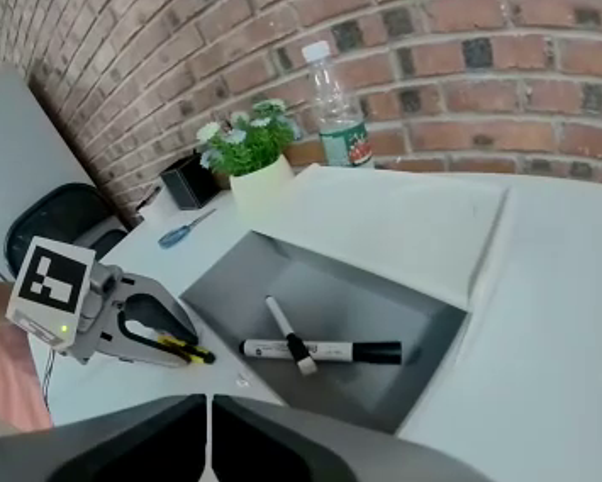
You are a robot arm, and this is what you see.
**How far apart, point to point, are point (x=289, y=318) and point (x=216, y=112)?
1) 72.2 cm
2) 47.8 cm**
2

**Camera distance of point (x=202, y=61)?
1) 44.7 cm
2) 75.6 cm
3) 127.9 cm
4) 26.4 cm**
1

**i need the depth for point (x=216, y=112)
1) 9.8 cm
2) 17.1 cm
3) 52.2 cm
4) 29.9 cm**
3

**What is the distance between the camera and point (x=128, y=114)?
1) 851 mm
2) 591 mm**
2

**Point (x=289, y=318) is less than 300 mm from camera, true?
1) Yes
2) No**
1

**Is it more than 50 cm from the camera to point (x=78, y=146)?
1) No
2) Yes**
2

